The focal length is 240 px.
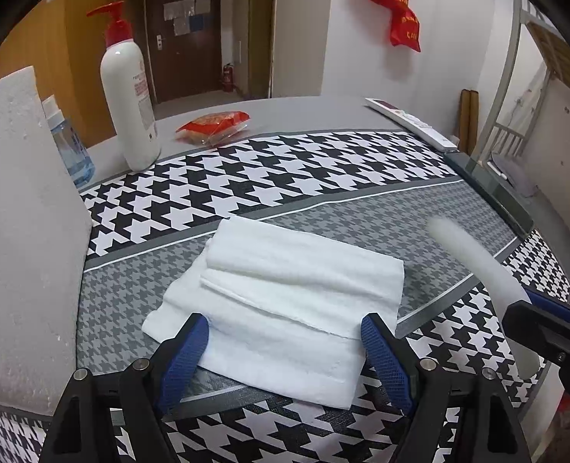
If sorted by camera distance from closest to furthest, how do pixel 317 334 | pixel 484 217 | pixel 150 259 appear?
1. pixel 317 334
2. pixel 150 259
3. pixel 484 217

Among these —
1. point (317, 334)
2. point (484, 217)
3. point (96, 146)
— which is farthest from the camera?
point (96, 146)

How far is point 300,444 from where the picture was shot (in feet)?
0.249

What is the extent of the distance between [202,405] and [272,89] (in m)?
2.070

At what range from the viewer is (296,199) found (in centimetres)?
18.7

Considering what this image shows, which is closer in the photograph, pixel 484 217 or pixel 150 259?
pixel 150 259

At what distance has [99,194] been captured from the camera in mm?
193

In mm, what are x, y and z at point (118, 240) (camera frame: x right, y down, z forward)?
(-132, 4, 153)

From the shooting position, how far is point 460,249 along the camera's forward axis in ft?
0.314

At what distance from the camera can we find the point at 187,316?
116 mm

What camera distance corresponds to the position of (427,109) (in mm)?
1371

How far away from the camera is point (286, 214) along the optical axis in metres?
0.176

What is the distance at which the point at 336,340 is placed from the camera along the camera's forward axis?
10.9cm

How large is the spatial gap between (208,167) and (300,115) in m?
0.176

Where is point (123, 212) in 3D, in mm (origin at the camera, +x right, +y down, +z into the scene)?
(-144, -21, 175)

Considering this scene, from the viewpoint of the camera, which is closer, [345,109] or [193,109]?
[345,109]

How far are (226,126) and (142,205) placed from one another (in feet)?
0.408

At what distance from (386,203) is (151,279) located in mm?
193

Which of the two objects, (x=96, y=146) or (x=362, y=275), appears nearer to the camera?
(x=362, y=275)

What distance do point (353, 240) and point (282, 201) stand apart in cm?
6.3

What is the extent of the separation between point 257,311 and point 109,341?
0.096 metres

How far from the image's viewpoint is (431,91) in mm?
1258

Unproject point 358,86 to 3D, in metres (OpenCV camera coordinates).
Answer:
(0.415, -0.843, 1.122)
